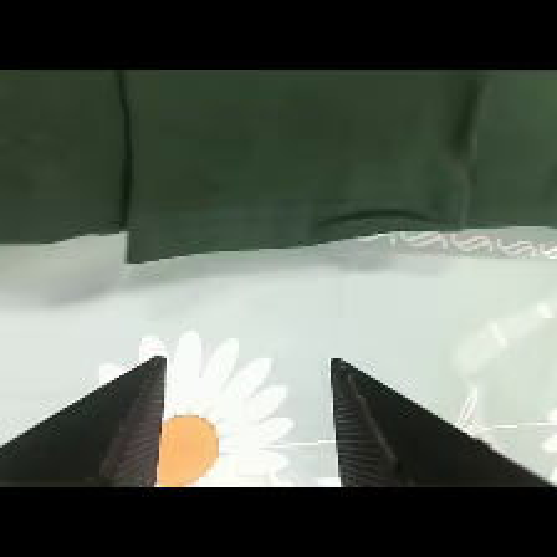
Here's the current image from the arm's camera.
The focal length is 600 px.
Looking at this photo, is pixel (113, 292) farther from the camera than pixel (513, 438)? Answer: no
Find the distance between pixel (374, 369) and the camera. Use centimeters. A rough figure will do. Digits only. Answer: 33
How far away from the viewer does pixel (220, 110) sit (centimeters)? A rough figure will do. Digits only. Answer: 26
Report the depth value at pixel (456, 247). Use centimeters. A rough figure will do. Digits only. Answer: 34
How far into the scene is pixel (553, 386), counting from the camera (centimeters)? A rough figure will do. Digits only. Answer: 40
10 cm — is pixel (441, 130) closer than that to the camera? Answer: no
